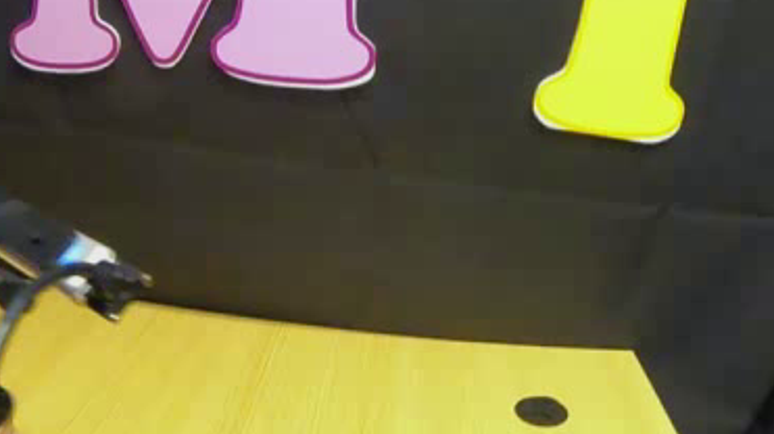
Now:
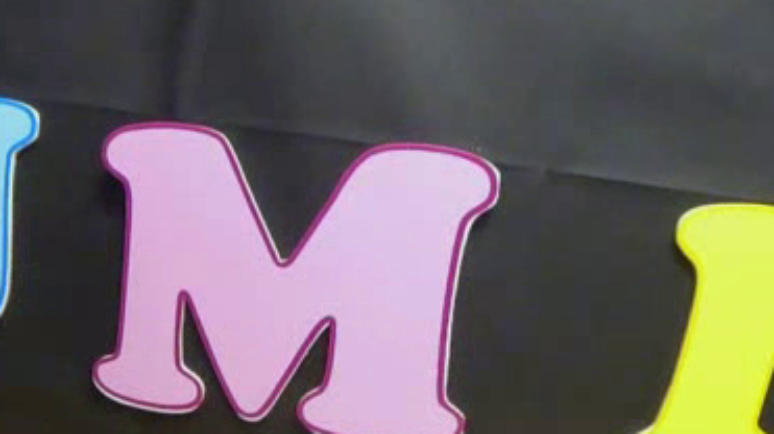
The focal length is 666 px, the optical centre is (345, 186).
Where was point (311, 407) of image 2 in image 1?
[224, 45]
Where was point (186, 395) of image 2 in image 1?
[101, 49]
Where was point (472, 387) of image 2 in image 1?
[382, 17]
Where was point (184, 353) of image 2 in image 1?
[99, 4]
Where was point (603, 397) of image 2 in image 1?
[513, 37]
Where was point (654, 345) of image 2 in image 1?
out of view
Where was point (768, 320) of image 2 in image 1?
out of view
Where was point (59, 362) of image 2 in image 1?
out of view
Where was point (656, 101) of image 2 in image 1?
out of view
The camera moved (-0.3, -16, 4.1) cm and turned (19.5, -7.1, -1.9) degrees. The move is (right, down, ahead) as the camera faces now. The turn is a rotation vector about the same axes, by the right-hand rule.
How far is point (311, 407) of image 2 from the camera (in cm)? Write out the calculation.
Same point in image 1: (224, 45)
Lens distortion: too large to triangulate
Depth by eye ≈ 56.3 cm
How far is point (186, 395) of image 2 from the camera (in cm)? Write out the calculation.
Same point in image 1: (101, 49)
Lens distortion: too large to triangulate
Depth by eye ≈ 58.2 cm
